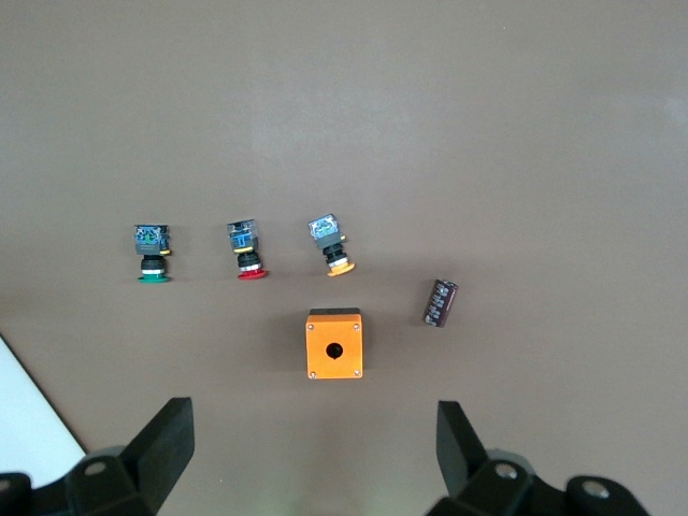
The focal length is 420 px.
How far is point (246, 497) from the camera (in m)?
0.651
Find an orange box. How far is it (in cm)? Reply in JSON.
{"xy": [333, 328], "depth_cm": 53.6}
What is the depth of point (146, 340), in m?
0.603
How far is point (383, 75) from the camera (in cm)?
53.9
